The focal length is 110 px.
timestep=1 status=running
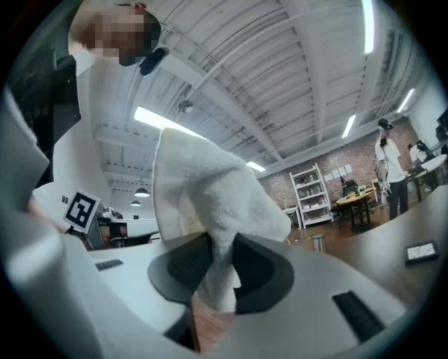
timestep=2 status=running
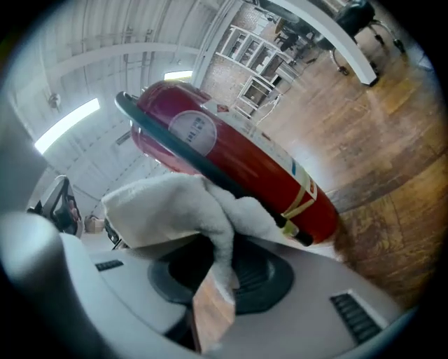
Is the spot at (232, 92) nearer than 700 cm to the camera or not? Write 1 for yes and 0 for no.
1
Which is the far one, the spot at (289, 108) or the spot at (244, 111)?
The spot at (244, 111)
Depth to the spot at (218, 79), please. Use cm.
311 cm
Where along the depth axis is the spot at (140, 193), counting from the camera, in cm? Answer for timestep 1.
291 cm
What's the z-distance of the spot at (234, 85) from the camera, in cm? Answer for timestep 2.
314 cm
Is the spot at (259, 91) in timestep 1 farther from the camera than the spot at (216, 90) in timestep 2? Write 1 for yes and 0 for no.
0
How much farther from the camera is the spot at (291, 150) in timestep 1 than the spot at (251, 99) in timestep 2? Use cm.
61 cm
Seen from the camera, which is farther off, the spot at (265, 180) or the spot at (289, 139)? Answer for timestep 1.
The spot at (265, 180)
